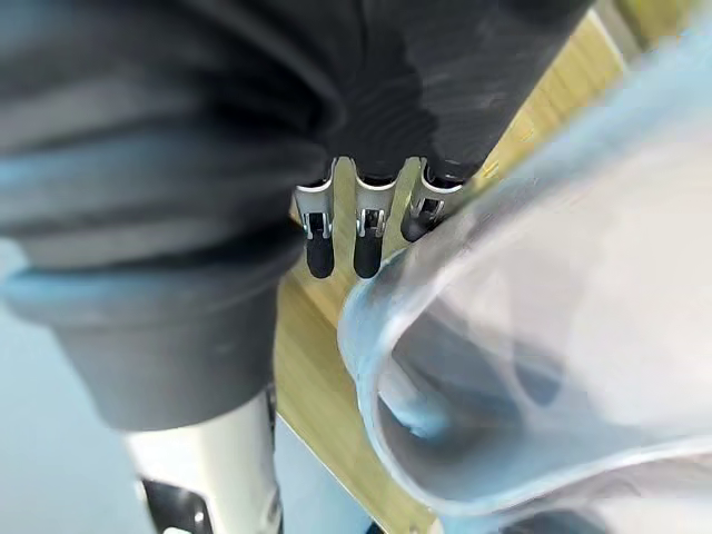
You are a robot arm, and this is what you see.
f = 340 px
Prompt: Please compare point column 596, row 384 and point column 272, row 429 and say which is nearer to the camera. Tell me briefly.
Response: Looks like point column 272, row 429.

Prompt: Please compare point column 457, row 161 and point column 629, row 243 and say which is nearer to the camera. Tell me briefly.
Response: Looks like point column 457, row 161.

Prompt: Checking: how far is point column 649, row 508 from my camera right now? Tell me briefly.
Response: 13.5 cm.

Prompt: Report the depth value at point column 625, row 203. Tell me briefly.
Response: About 12.0 cm from the camera.

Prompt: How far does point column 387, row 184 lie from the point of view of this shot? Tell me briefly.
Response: I'd say 12.1 cm.

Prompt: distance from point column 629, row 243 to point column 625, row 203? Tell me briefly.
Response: Close to 1.5 cm.

